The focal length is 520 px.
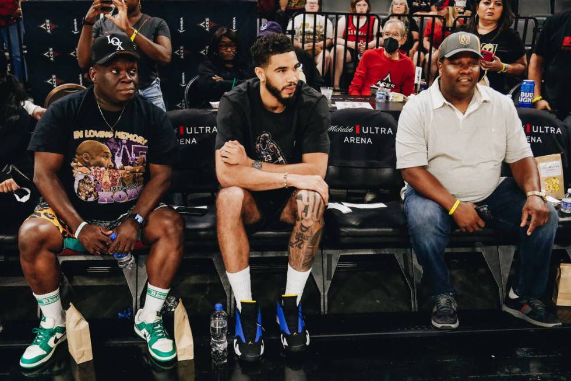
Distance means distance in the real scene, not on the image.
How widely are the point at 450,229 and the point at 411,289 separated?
43 centimetres

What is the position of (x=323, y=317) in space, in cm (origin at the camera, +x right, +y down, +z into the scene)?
(21, 71, 289)

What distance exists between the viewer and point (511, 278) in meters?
3.29

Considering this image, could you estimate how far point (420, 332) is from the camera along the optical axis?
8.98ft

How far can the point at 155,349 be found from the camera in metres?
2.48

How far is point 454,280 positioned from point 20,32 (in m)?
5.64

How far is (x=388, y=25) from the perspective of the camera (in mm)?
5145

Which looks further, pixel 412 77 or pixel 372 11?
pixel 372 11

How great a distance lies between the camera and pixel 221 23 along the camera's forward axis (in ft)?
18.8

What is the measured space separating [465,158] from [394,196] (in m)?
0.78

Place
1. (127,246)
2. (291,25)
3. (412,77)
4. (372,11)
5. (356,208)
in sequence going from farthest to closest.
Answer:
(372,11) → (291,25) → (412,77) → (356,208) → (127,246)

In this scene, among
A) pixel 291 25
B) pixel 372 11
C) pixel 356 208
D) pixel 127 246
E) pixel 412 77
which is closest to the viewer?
pixel 127 246

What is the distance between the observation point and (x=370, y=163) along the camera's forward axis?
3.40 metres

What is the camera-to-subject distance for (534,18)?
5.79 m

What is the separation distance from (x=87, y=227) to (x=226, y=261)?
2.29 ft

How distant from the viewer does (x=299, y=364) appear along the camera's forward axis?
2.46 m

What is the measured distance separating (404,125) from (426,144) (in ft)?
0.54

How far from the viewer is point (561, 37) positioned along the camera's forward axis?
14.1 ft

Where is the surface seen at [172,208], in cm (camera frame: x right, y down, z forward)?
(-61, 10, 280)

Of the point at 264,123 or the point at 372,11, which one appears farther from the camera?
the point at 372,11

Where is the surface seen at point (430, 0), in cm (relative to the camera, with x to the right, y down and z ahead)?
(206, -269, 734)

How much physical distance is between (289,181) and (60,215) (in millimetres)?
1153

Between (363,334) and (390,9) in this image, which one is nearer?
(363,334)
